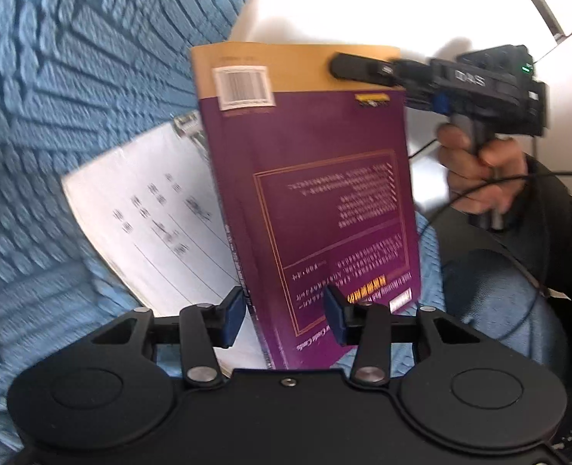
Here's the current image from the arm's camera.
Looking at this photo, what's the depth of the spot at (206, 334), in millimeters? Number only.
81
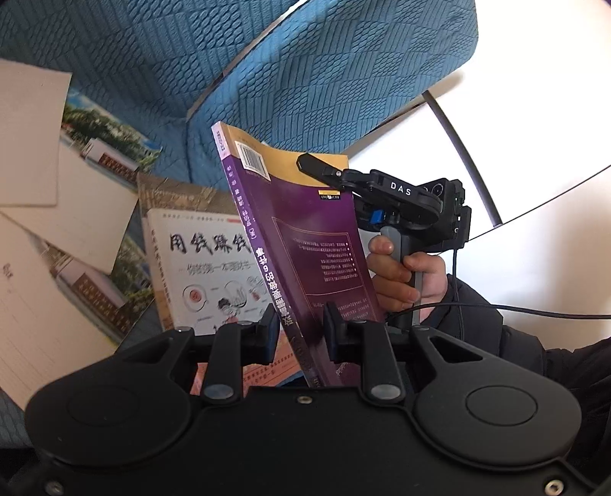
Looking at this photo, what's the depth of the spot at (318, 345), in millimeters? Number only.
142
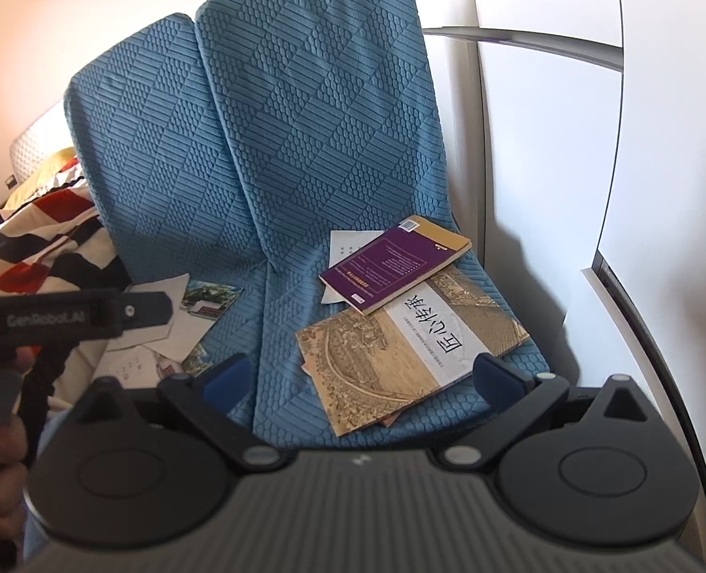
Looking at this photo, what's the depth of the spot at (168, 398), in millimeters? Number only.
73
